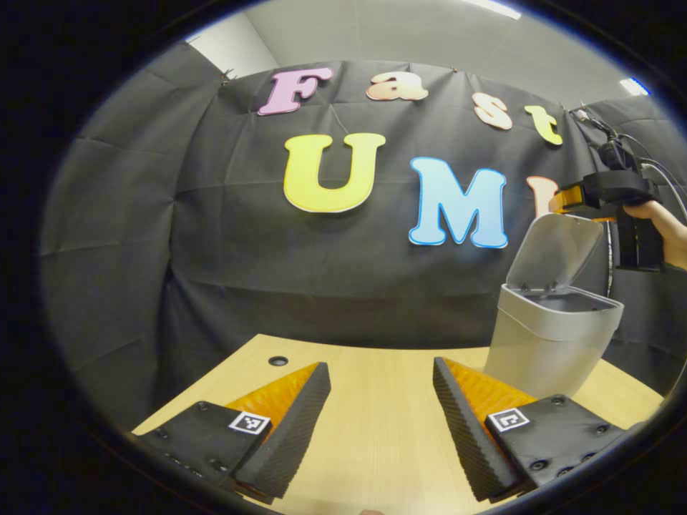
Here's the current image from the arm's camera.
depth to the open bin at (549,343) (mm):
201
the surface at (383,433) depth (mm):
287
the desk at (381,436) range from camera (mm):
279
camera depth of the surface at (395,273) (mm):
687
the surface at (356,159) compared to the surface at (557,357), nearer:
surface at (557,357)
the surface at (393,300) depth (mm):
690
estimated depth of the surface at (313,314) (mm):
721
